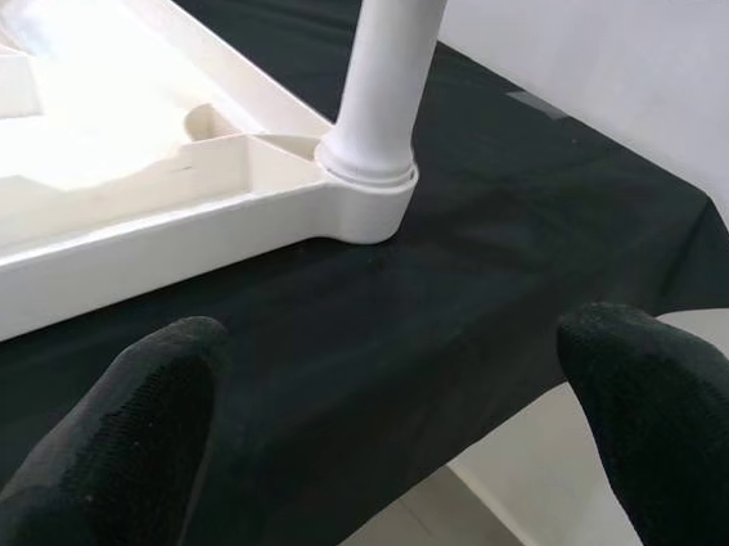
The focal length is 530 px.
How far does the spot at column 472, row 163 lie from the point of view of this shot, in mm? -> 400 millimeters
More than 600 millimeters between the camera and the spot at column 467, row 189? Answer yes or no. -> no
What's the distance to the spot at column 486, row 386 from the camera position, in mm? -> 297 millimeters
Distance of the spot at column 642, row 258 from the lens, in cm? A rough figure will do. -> 39 centimeters
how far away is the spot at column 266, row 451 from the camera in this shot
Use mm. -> 199 millimeters
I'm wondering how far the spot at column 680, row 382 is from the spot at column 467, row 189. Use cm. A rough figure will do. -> 30 centimeters
